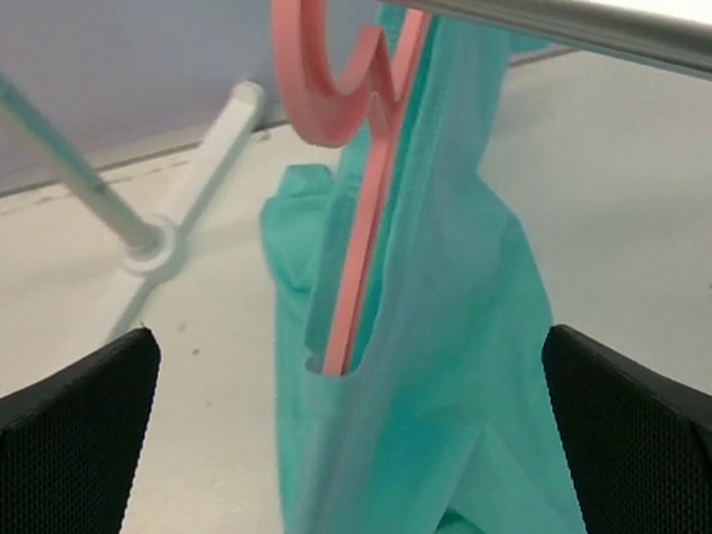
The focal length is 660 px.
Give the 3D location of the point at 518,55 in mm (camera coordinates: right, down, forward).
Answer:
(158, -206, 630)

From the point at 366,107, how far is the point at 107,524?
0.418 feet

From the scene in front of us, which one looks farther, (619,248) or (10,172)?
(10,172)

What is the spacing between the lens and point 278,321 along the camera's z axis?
1.860ft

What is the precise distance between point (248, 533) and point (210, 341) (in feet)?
0.524

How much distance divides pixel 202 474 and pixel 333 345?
0.351 metres

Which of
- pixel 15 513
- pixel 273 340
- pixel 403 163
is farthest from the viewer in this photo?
pixel 273 340

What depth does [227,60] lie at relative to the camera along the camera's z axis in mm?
609

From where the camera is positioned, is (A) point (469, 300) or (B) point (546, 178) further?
(B) point (546, 178)

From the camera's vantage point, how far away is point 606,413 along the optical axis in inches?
4.52

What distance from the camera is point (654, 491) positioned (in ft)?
0.316

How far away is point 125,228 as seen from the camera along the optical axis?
0.529 m

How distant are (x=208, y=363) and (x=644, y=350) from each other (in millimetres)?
356

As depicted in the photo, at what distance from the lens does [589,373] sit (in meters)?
0.123

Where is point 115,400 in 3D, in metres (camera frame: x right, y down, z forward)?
(-0.045, 0.025, 0.123)

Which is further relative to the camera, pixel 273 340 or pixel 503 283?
pixel 273 340

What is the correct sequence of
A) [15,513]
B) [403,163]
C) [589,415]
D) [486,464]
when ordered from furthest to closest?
[486,464] > [403,163] > [589,415] > [15,513]

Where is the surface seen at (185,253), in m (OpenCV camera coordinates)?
(-0.156, -0.012, 0.598)

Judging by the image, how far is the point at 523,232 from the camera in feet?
1.798

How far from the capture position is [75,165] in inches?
17.28

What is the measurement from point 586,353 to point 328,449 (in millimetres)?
128

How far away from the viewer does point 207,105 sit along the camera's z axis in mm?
657

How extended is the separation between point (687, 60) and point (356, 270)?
13.1cm
